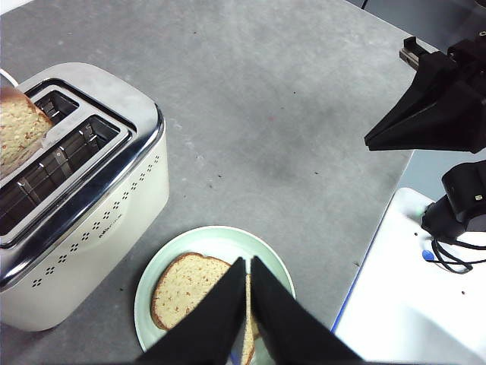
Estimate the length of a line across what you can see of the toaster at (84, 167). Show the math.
True size ≈ 27.3 cm
Edges: (84, 63), (84, 299)
Size in pixels = 299 − 63 = 236 px
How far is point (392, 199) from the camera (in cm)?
59.4
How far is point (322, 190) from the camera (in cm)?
57.8
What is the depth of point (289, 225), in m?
0.533
